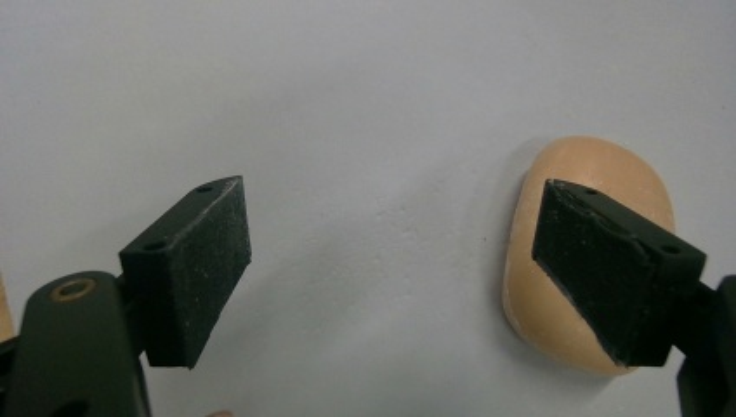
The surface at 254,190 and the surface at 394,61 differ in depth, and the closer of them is the surface at 254,190.
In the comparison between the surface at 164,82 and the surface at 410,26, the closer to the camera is the surface at 164,82.
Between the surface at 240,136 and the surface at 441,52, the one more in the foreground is the surface at 240,136.
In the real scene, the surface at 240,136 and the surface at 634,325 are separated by 6 inches, point to point.
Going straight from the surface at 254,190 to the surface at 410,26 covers 5 inches.
